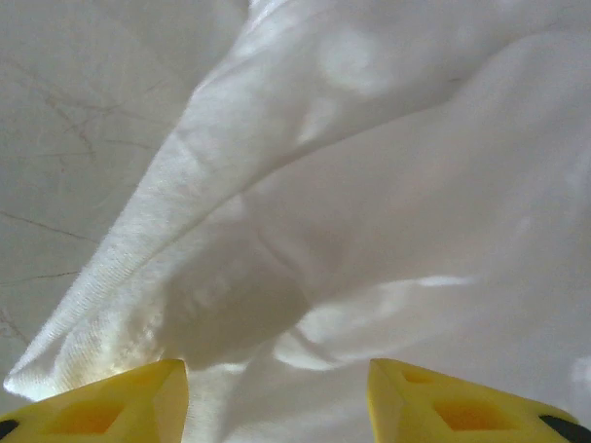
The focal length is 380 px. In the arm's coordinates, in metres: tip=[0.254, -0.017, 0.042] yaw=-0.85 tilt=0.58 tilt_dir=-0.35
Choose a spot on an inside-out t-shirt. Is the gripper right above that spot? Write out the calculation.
Inside-out t-shirt: at (377, 195)
Spot straight below the gripper: (236, 341)
Gap right in the picture: about 0.052 m
Gap up in the picture: about 0.041 m
Picture right, in the arm's axes = (cos(yaw), sin(yaw)) = (cos(-0.85), sin(-0.85)) = (0.660, -0.751)
Picture up, in the arm's axes = (-sin(yaw), cos(yaw)) = (0.751, 0.660)
Move = gap right * picture right + gap up * picture up = 0.052 * (0.660, -0.751) + 0.041 * (0.751, 0.660) = (0.065, -0.012) m
Target = tip + move = (0.254, -0.017) + (0.065, -0.012) = (0.319, -0.029) m
Distance to move = sqrt(0.065^2 + (-0.012)^2) = 0.066 m
Lined up (within 0.02 m)? 0.066 >= 0.02, so no
